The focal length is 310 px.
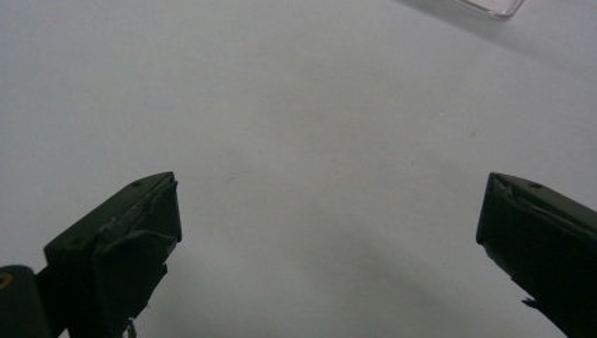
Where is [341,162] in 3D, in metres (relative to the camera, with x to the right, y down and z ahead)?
(0.022, -0.003, 0.155)

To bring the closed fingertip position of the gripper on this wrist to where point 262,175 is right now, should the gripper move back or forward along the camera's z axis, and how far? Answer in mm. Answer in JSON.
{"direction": "forward", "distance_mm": 42}

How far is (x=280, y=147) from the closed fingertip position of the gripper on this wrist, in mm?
54

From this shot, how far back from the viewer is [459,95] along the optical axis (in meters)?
0.170

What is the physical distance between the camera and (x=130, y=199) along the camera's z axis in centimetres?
7.4

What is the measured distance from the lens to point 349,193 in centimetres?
14.9

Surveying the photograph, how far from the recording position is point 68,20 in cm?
20.6

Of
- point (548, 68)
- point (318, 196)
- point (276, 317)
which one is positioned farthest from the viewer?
point (548, 68)

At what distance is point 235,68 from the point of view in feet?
0.601

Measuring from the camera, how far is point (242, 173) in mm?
155

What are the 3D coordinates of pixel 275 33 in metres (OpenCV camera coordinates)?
(-0.014, -0.086, 0.194)

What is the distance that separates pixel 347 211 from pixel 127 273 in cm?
9.9

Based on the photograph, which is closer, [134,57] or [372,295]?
[372,295]

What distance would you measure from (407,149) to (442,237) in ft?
0.150

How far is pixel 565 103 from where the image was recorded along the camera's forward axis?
0.544ft

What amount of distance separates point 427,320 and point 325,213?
0.200ft

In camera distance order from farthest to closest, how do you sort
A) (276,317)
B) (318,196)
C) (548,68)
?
(548,68) > (318,196) > (276,317)

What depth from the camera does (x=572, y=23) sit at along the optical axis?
0.622 feet

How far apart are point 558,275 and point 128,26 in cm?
24.6

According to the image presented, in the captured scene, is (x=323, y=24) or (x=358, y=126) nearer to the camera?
(x=358, y=126)

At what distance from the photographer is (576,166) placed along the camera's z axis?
15.1cm

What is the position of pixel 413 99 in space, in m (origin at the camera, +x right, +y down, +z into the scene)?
(0.064, -0.039, 0.170)

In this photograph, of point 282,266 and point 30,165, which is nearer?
point 282,266

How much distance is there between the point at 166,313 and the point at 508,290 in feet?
0.478

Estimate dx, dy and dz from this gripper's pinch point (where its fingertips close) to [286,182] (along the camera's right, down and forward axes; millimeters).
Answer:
(-14, 0, 40)

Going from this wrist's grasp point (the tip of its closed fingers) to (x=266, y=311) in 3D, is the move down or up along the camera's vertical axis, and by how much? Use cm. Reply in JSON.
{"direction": "down", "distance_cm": 5.4}
